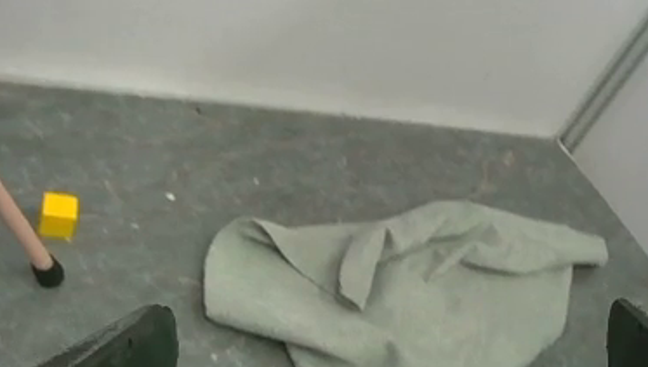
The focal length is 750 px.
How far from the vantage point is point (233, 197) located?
75.5 centimetres

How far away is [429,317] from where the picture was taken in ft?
2.362

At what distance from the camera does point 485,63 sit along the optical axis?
100.0 centimetres

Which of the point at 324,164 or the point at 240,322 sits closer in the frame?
the point at 240,322

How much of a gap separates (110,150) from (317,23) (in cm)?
27.8

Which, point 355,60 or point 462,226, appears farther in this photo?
point 355,60

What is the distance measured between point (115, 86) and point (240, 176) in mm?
167

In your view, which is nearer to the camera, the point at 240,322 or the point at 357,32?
the point at 240,322

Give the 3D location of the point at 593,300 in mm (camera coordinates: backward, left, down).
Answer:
(-856, -320, 138)

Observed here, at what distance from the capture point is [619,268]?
3.044 feet

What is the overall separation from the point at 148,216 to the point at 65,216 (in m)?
0.085

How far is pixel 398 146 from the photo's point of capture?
939 millimetres

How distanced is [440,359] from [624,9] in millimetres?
606

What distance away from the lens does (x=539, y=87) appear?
1071 millimetres

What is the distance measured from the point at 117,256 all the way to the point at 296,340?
16.6 cm

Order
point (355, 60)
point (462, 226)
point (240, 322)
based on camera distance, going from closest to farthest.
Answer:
1. point (240, 322)
2. point (462, 226)
3. point (355, 60)

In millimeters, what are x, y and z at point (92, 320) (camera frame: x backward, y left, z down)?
(-588, 175, 106)

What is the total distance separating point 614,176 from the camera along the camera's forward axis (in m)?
1.089

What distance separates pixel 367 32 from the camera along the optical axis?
89.8cm

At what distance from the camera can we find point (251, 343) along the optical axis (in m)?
0.624

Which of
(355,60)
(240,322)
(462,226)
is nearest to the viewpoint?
(240,322)

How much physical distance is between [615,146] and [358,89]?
41.9 centimetres

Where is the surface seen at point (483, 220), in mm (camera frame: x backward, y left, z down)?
(-868, -189, 43)
